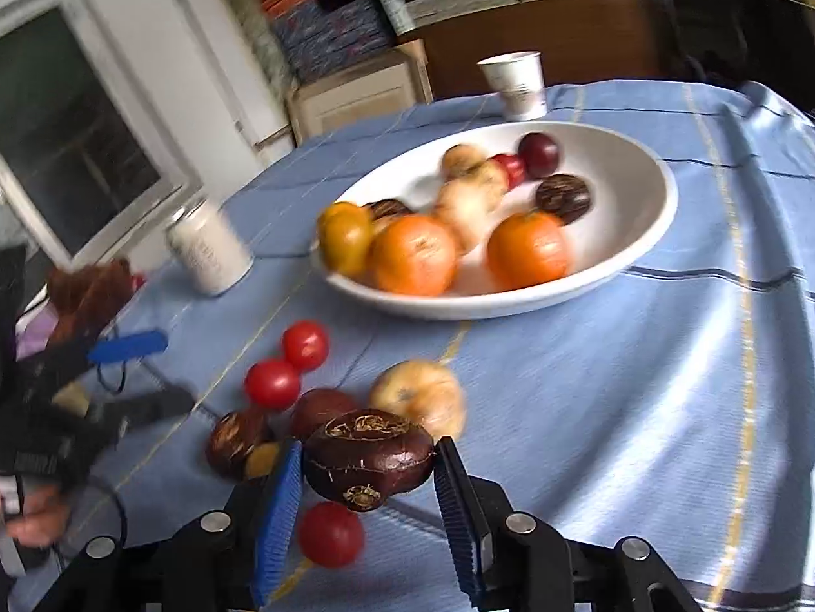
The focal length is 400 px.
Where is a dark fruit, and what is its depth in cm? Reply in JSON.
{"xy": [367, 458], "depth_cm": 10.8}
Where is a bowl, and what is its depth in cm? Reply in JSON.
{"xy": [645, 229], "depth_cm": 16.0}
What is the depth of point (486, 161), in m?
0.247
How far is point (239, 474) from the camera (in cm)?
19.0
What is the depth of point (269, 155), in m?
1.531
